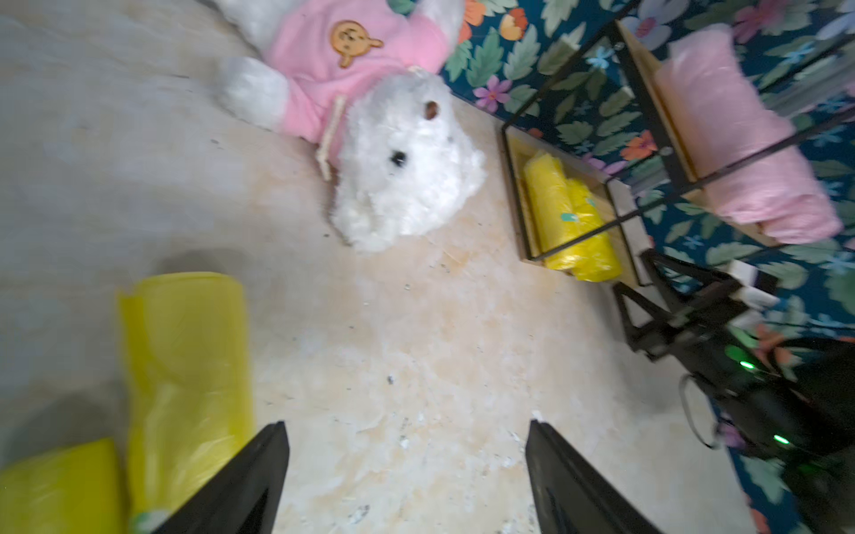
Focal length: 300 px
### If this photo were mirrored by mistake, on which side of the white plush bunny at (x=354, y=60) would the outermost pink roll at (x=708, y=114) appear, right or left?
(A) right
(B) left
(B)

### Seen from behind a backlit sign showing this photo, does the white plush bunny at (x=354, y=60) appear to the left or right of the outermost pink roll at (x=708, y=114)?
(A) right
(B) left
(A)

